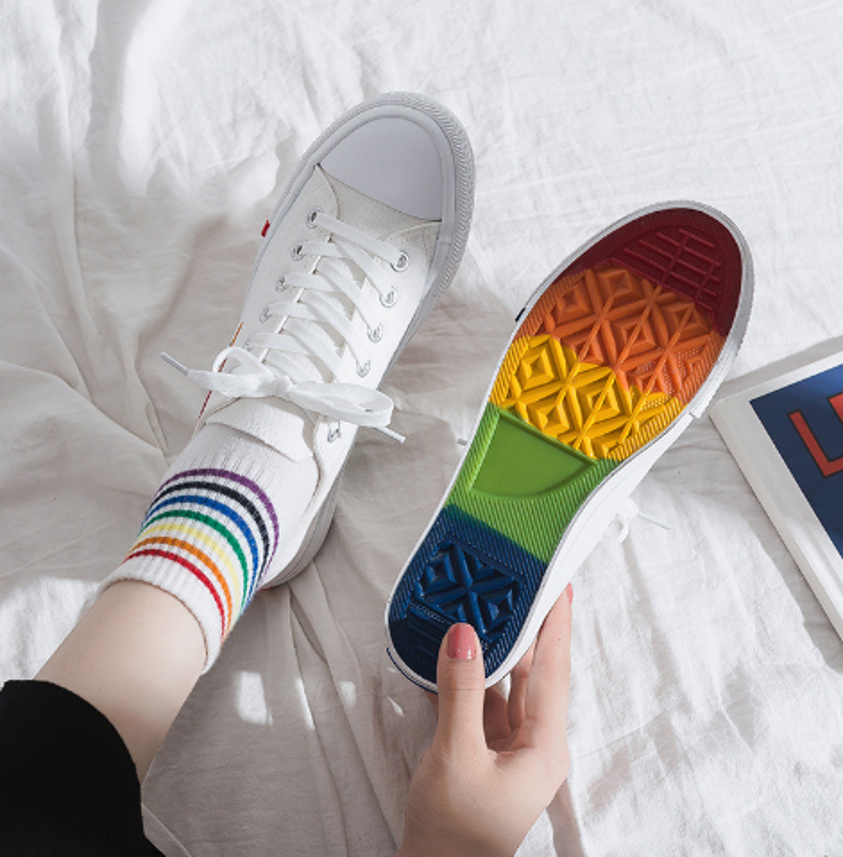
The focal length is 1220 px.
the rainbow striped sock at column 219, row 526 - width (cm): 8.0
object width the white sneaker at column 342, row 290 (cm): 8.7
width across the white rubber toe cap at column 392, row 165 (cm): 5.8
the rainbow colored sole at column 566, row 423 real-world length (cm): 25.9
